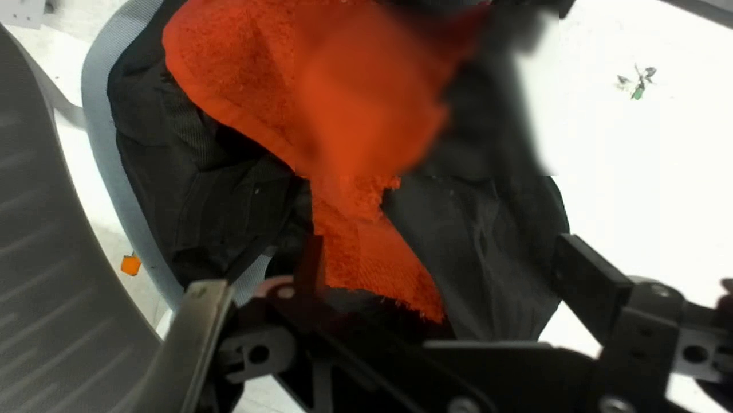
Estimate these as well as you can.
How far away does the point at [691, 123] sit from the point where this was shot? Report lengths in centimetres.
That's 92.2 centimetres.
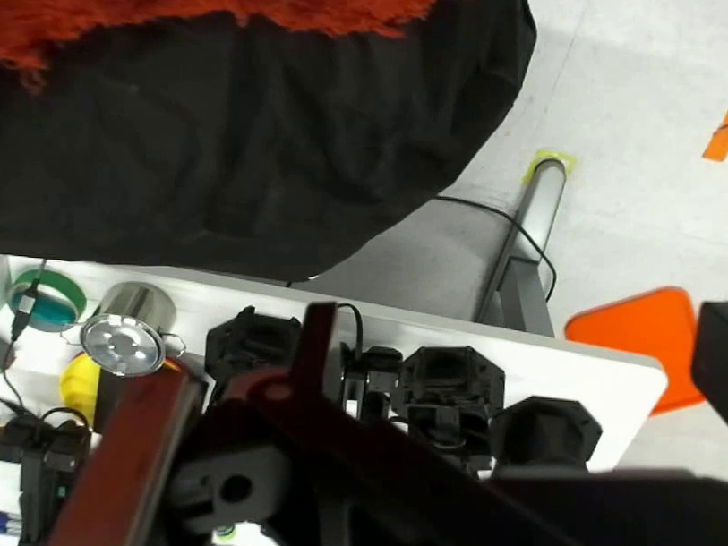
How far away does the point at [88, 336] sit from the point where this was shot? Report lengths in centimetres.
That's 79.1 centimetres.
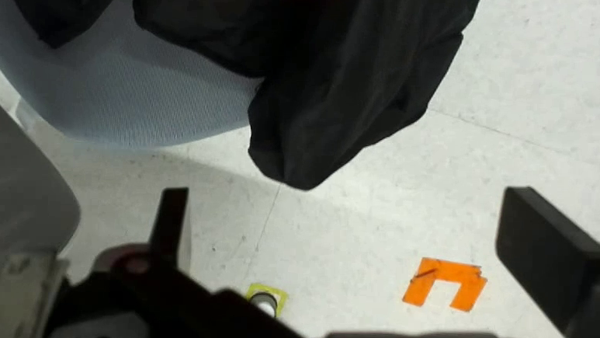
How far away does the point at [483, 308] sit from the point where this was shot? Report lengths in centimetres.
That's 133.0 centimetres.
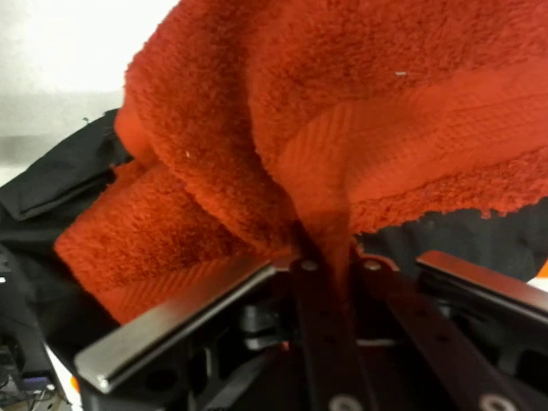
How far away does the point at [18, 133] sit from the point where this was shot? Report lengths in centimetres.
That's 131.5 centimetres.
